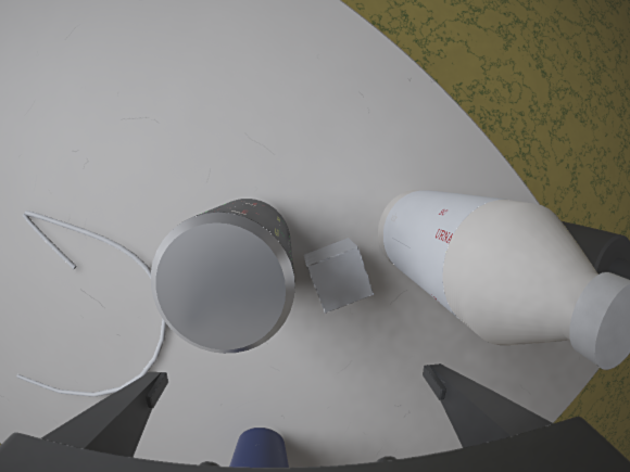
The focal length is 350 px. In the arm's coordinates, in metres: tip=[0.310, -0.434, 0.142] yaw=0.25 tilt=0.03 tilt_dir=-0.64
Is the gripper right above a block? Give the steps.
Block: pixel (338, 275)
Where the gripper would land: (289, 274)
Error right in the picture ≈ 0.033 m
Error up in the picture ≈ 0.009 m
Picture right, in the arm's axes = (cos(yaw), sin(yaw)) = (cos(0.25), sin(0.25)) = (0.969, 0.247)
Picture up, in the arm's axes = (-sin(yaw), cos(yaw)) = (-0.247, 0.969)
Move = error right * picture right + error up * picture up = 0.033 * (0.969, 0.247) + 0.009 * (-0.247, 0.969) = (0.030, 0.017) m
New position = tip + move = (0.310, -0.434) + (0.030, 0.017) = (0.340, -0.417) m
Length of the move = sqrt(0.030^2 + 0.017^2) = 0.034 m
Lined up (within 0.02 m)? 0.034 >= 0.02, so no
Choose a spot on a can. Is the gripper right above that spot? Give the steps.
Can: pixel (226, 277)
Where the gripper would land: (289, 274)
Error right in the picture ≈ -0.028 m
Error up in the picture ≈ 0.033 m
Picture right, in the arm's axes = (cos(yaw), sin(yaw)) = (cos(0.25), sin(0.25)) = (0.969, 0.247)
Picture up, in the arm's axes = (-sin(yaw), cos(yaw)) = (-0.247, 0.969)
Move = error right * picture right + error up * picture up = -0.028 * (0.969, 0.247) + 0.033 * (-0.247, 0.969) = (-0.035, 0.025) m
New position = tip + move = (0.310, -0.434) + (-0.035, 0.025) = (0.275, -0.409) m
Length of the move = sqrt((-0.035)^2 + 0.025^2) = 0.043 m
Lined up (within 0.02 m)? 0.043 >= 0.02, so no
